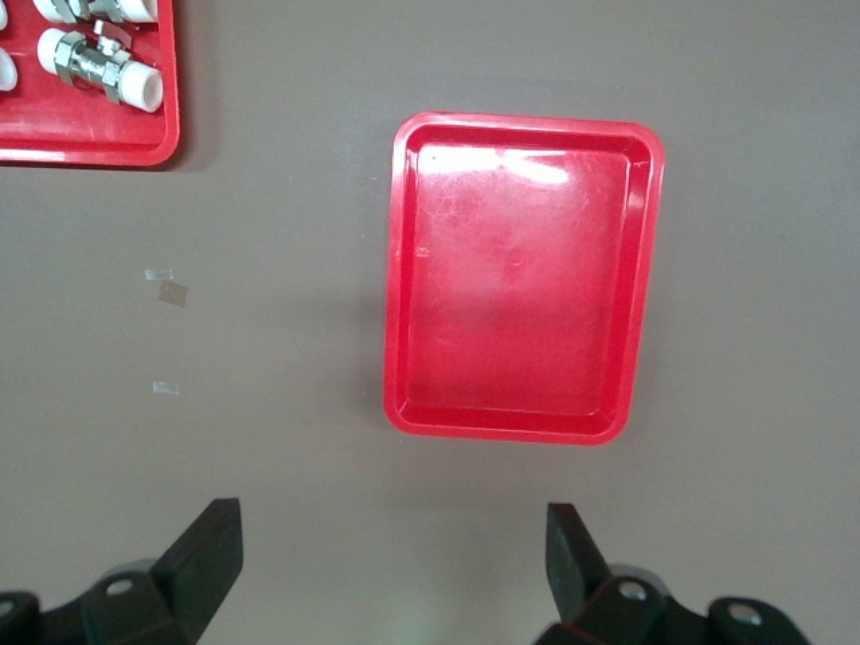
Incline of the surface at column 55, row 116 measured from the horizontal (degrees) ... 0°
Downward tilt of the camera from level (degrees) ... 78°
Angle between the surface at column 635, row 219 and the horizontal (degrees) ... 65°
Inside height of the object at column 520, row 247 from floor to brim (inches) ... 1.1 inches
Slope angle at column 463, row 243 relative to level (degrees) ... 0°
